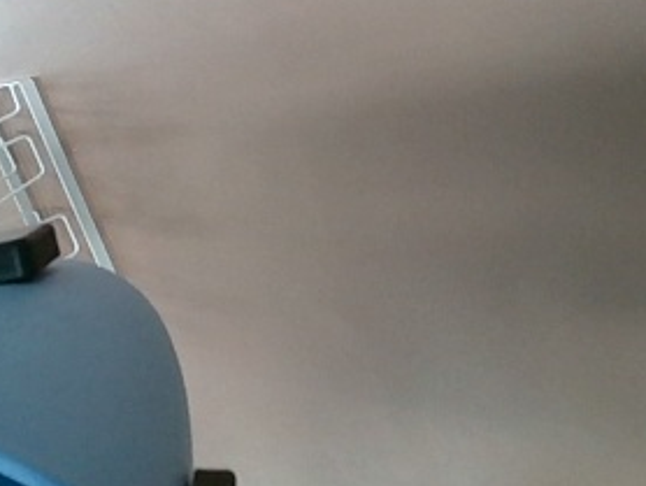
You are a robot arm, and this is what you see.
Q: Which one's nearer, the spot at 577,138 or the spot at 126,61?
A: spot at 577,138
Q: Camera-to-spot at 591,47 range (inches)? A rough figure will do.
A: 17
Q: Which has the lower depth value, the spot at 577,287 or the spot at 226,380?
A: spot at 577,287
